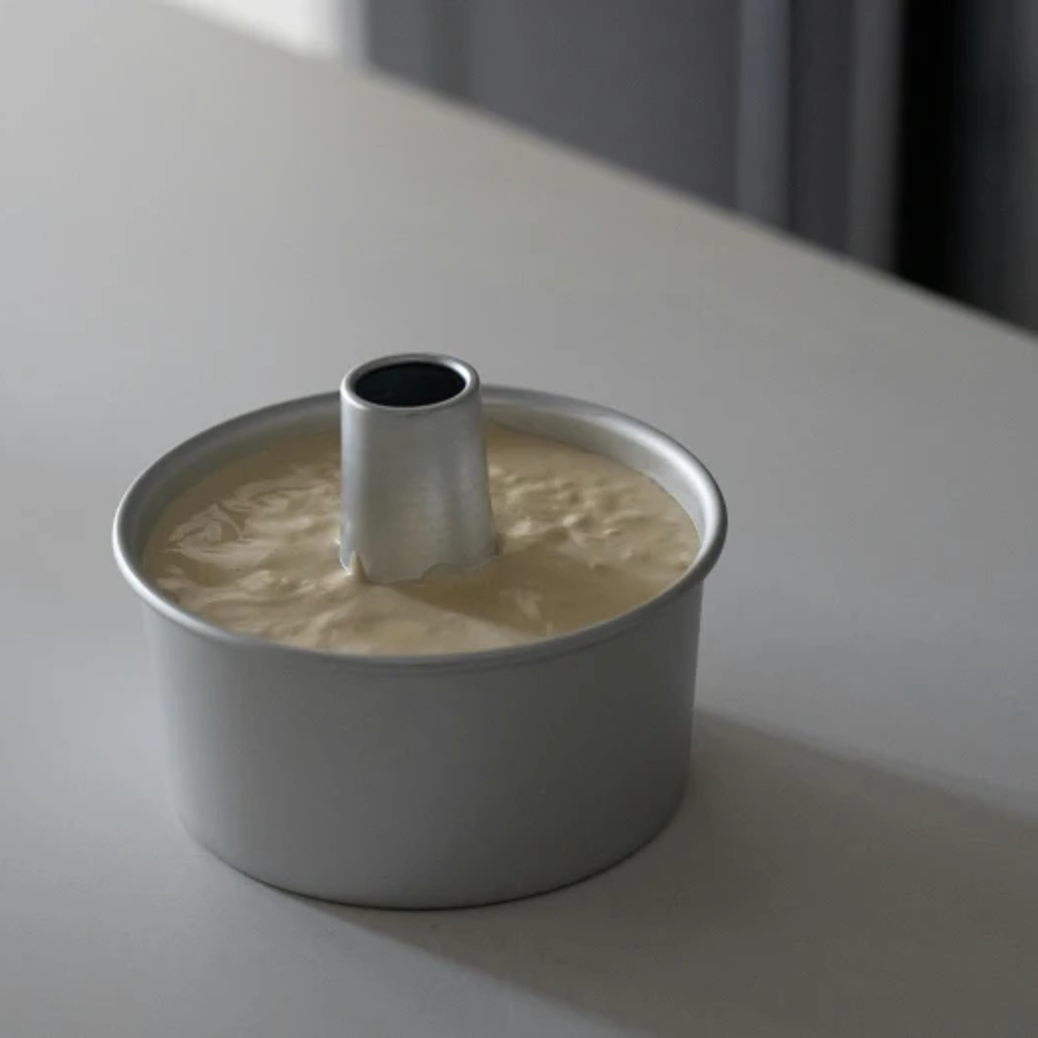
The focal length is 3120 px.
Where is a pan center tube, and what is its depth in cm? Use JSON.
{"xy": [412, 470], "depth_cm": 88.5}
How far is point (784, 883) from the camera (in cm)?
87.4
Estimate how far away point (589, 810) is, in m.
0.868
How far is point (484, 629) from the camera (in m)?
0.862
